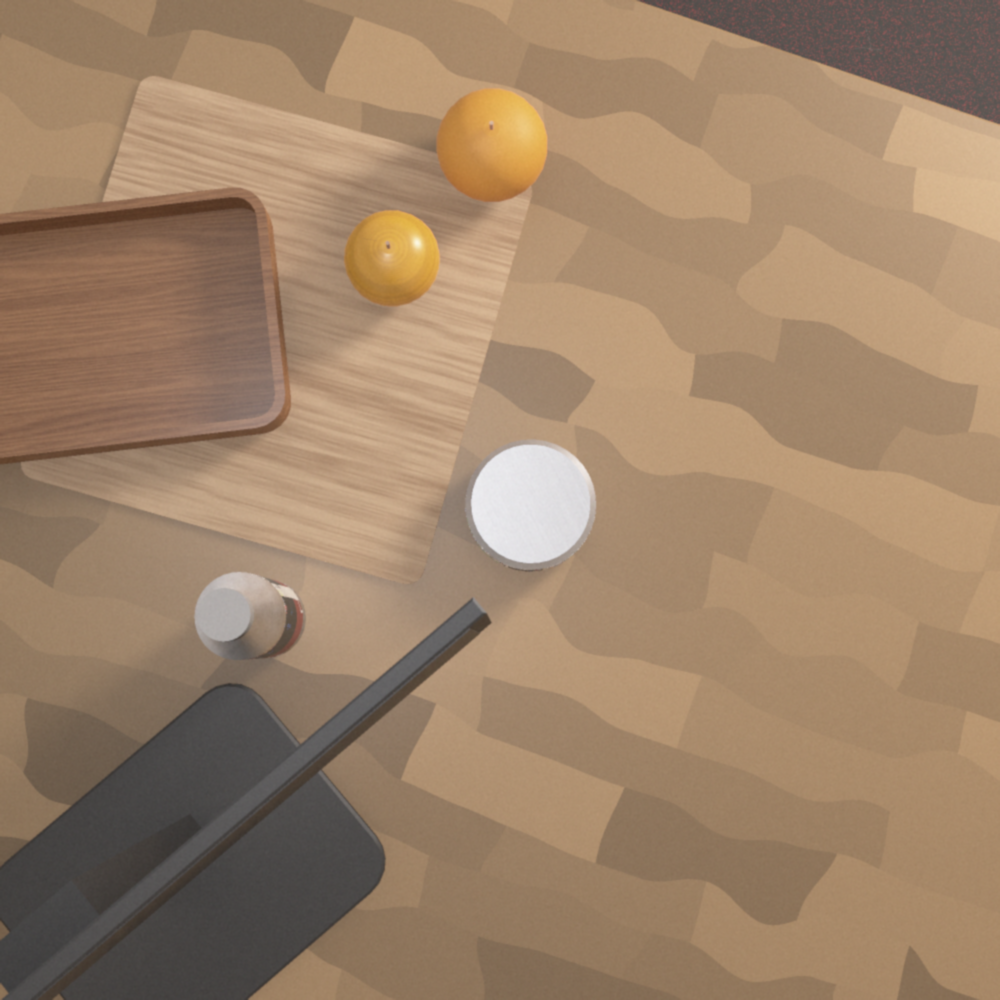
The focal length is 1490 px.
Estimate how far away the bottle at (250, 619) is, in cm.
86.9
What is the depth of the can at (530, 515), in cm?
96.3
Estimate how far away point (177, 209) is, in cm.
100.1
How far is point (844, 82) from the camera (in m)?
1.028
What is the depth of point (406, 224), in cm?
96.2
